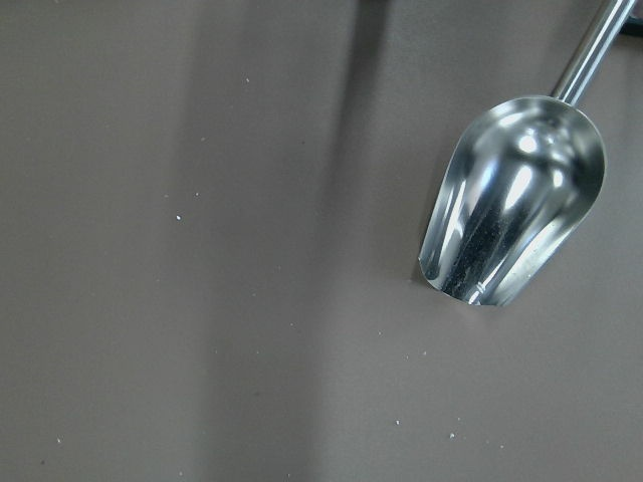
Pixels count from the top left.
Q: Please estimate how far the metal scoop at pixel (512, 202) lies from point (82, 322). I need it in cm. Number only.
A: 33.1
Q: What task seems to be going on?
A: possibly picking up or placing a scoop
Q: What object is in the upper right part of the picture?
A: a metal scoop
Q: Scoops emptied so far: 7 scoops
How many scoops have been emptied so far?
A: So far, 7 scoops have been emptied.
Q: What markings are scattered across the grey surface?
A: small pale specks
